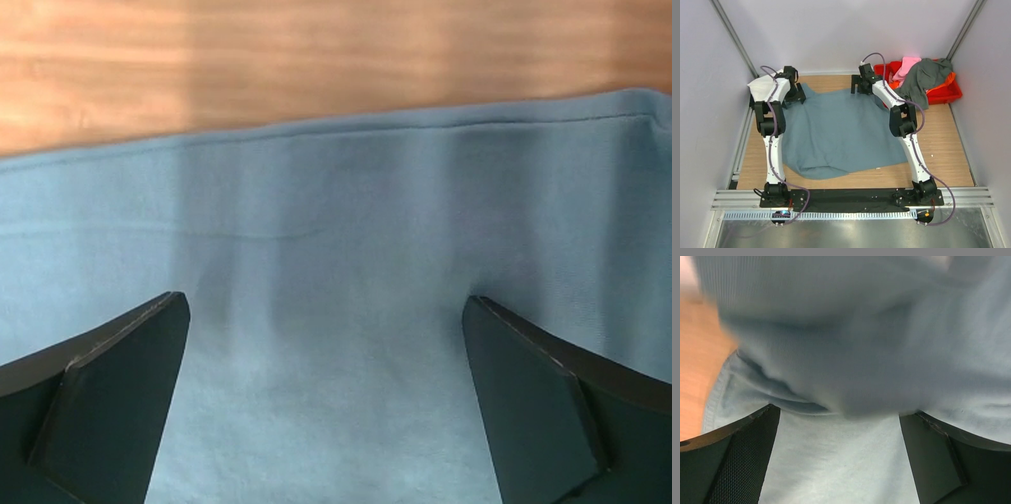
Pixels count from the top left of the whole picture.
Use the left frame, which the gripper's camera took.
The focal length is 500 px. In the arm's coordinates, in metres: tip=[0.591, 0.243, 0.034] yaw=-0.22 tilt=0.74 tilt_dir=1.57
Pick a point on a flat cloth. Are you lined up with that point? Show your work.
Flat cloth: pixel (330, 361)
Spot straight below the gripper: (327, 297)
Gap right in the picture ≈ 0.001 m
Gap up in the picture ≈ -0.022 m
Picture right, in the arm's axes = (cos(yaw), sin(yaw)) = (cos(-0.22), sin(-0.22)) = (0.976, -0.218)
Picture up, in the arm's axes = (-sin(yaw), cos(yaw)) = (0.218, 0.976)
Move = gap right * picture right + gap up * picture up = 0.001 * (0.976, -0.218) + (-0.022) * (0.218, 0.976) = (-0.004, -0.022) m
Goal = tip + move = (0.591, 0.243) + (-0.004, -0.022) = (0.587, 0.221) m
Distance to move = sqrt((-0.004)^2 + (-0.022)^2) = 0.022 m
Lined up (within 0.02 m)? 0.022 >= 0.02, so no
